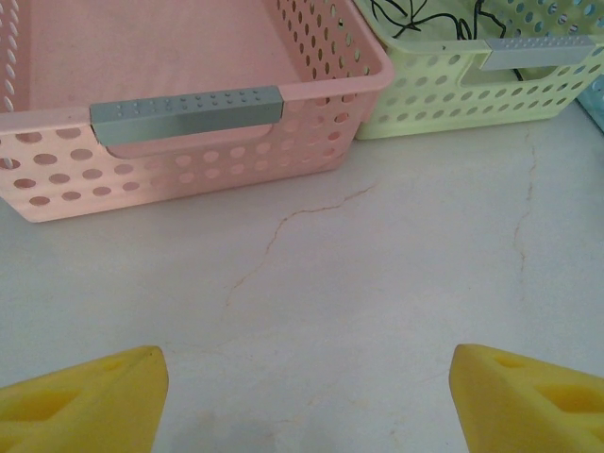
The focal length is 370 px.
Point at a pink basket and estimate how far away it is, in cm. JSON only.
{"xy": [78, 57], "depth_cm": 27.3}
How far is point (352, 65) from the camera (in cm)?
22.0
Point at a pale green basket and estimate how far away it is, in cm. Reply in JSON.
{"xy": [444, 90], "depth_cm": 23.7}
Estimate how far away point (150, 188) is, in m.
0.206
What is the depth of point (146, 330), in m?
0.186
